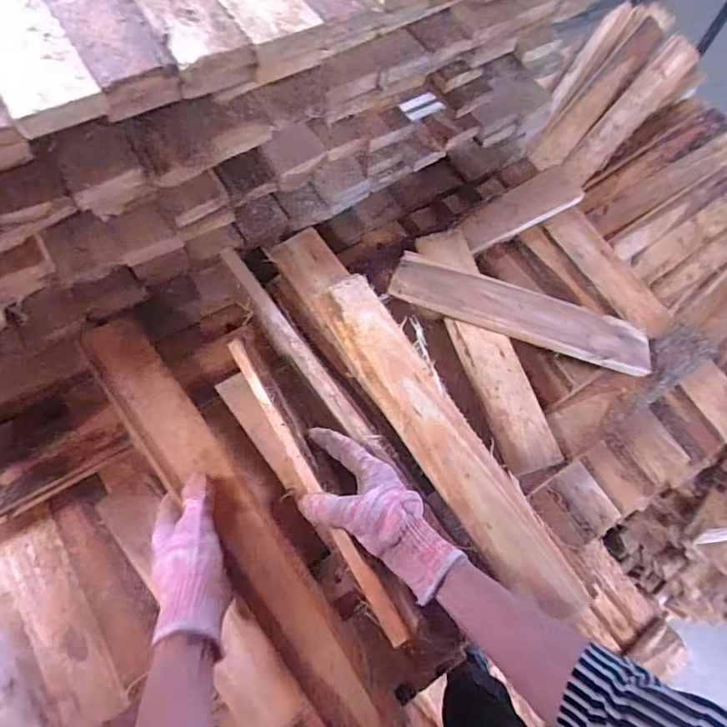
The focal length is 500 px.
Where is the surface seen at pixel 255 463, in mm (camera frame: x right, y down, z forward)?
(-131, 122, 601)

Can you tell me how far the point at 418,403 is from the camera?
1.703 feet

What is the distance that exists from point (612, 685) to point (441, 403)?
0.883 feet

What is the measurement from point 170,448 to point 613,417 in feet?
1.721

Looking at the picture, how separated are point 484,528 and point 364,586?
13.2 centimetres

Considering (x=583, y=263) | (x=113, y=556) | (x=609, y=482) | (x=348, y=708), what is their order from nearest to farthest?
(x=348, y=708) < (x=113, y=556) < (x=609, y=482) < (x=583, y=263)

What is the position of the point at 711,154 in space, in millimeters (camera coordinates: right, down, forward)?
(793, -476, 1129)

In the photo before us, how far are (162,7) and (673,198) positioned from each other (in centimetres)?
107.5

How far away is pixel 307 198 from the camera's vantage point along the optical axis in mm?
662

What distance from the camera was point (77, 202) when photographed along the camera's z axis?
1.408ft

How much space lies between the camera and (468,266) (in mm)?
644

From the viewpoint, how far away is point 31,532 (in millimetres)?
557

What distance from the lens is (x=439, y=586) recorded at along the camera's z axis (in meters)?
0.413

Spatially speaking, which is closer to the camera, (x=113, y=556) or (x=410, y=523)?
(x=410, y=523)

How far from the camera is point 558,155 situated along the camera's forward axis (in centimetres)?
104.9

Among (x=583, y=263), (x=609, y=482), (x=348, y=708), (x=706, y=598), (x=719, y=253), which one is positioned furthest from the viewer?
(x=706, y=598)

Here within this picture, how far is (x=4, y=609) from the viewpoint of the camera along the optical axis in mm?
525

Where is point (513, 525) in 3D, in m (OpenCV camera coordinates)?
(0.146, 0.158, 0.482)

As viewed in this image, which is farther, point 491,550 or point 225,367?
point 225,367

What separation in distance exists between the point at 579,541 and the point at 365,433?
29.3 centimetres

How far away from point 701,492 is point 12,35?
1.393m

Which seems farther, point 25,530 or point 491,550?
point 25,530

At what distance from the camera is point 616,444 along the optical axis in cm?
63.8
